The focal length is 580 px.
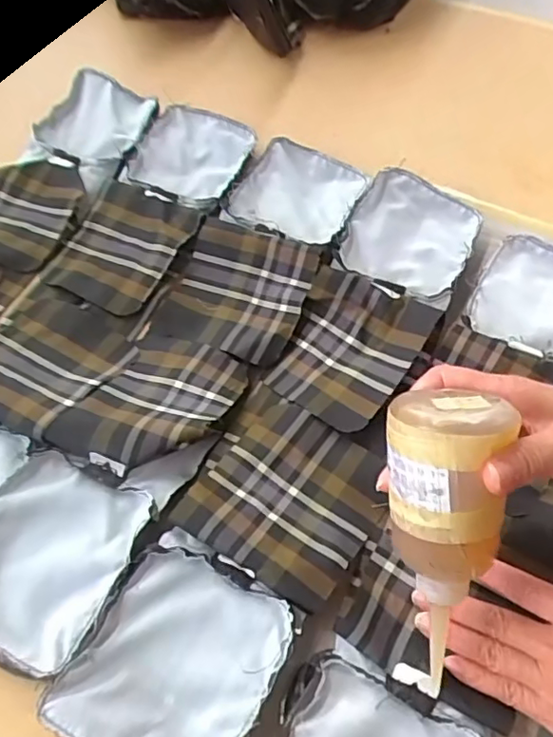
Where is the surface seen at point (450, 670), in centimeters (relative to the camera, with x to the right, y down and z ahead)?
(10.8, 18.7, 35.9)

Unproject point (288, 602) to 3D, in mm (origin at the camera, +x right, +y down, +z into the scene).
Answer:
(8, 152, 375)

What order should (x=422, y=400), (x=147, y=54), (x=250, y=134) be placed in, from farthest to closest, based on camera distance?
(x=147, y=54)
(x=250, y=134)
(x=422, y=400)

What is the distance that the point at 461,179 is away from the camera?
60.1 cm

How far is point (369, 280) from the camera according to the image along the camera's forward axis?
51.0cm

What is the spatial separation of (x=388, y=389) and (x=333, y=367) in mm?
52

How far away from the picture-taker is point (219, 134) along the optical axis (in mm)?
608

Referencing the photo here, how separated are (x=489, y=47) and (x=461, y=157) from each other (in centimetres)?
24.9

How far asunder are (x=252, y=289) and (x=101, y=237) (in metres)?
0.157

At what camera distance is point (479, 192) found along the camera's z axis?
59.6 cm

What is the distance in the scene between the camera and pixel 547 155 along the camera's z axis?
622 mm

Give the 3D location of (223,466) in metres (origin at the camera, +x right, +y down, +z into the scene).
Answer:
(-0.039, 0.072, 0.426)

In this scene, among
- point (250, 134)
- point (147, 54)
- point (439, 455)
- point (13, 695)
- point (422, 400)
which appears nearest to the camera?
point (439, 455)

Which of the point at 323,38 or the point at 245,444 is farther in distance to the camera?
the point at 323,38

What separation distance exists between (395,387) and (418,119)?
1.228 ft

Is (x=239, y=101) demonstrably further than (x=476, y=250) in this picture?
Yes

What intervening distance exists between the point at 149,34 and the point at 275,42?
0.155m

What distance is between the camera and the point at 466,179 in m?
0.603

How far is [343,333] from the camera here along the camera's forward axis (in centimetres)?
49.9

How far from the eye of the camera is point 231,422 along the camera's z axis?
1.481 feet

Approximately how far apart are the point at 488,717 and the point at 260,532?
174 mm

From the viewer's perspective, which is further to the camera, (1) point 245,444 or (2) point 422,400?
(1) point 245,444

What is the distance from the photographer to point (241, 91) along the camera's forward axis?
28.80 inches
